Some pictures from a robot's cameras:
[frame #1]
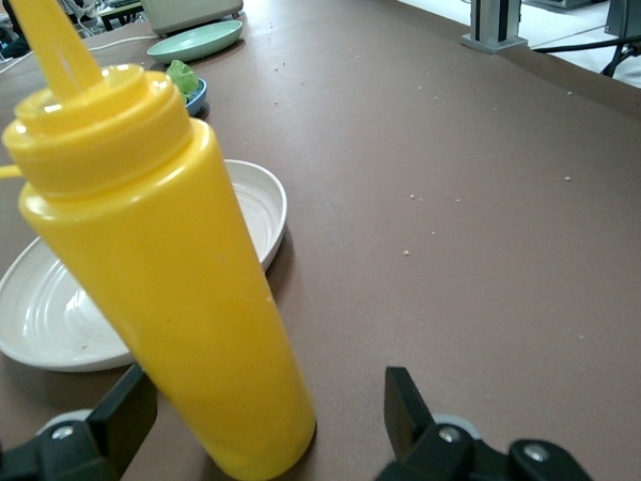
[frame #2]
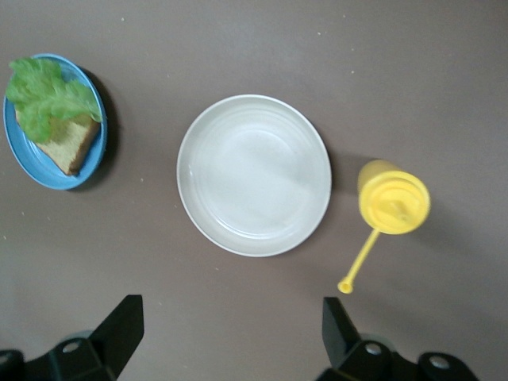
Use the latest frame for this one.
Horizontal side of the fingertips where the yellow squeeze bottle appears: right
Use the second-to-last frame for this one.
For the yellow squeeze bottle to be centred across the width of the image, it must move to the right.
